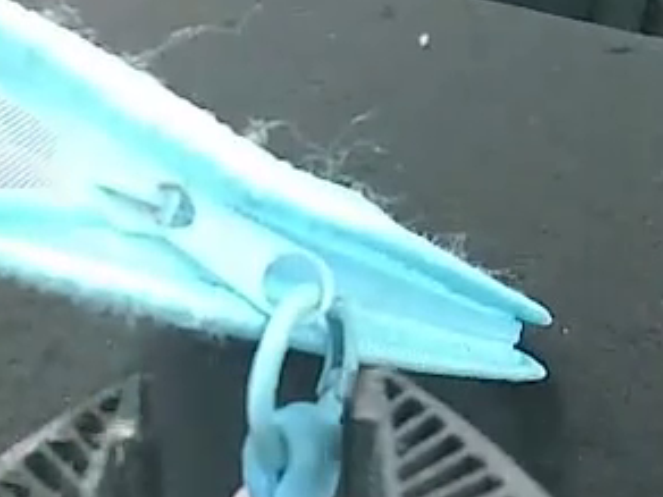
Looking at the spot at (466, 466) and the spot at (284, 66), the camera sits closer to the spot at (466, 466).
A string stretched from the spot at (32, 348) to the spot at (284, 66) would measure 16.9cm.
From the viewpoint of this photo, the spot at (634, 141) is 36.4cm away.
The depth of the spot at (32, 348) is 28.6cm.
Along the camera's viewing axis, the spot at (89, 28) is 43.3cm out.
